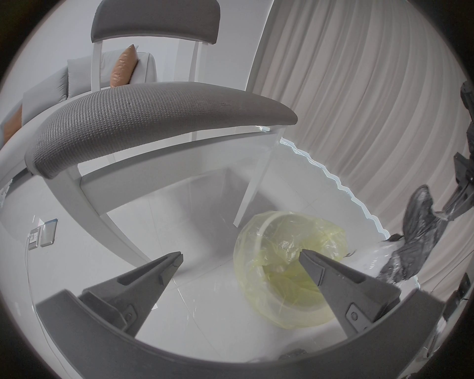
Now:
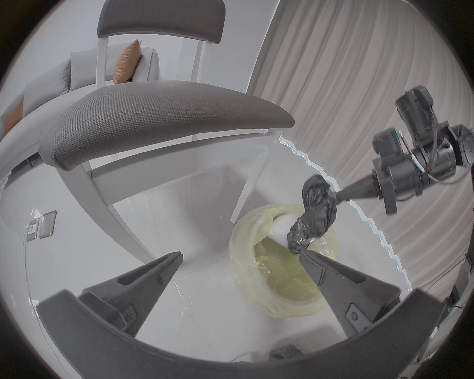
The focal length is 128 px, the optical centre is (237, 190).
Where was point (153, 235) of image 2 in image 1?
[154, 242]
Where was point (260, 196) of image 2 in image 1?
[264, 198]
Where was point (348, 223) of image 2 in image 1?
[354, 222]
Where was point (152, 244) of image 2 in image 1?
[154, 251]
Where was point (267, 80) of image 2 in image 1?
[265, 80]
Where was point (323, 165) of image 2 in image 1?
[326, 164]
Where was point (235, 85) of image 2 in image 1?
[233, 83]
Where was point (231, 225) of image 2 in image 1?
[235, 229]
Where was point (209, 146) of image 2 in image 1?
[208, 146]
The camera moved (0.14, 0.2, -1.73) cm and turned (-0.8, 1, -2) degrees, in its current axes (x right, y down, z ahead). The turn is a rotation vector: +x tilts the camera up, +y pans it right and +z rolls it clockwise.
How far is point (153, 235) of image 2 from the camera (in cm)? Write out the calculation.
Match in image 1: (154, 242)
Lens distortion: too large to triangulate
Depth by eye ≈ 40.5 cm
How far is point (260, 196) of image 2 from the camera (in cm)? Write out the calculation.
Match in image 1: (264, 198)
Lens distortion: small
Without the rotation = (264, 198) rotated by (0.8, -1, 2) degrees = (261, 197)
Disparity in x = 261 − 260 = 1 px, too small to triangulate
Depth by eye ≈ 70.5 cm
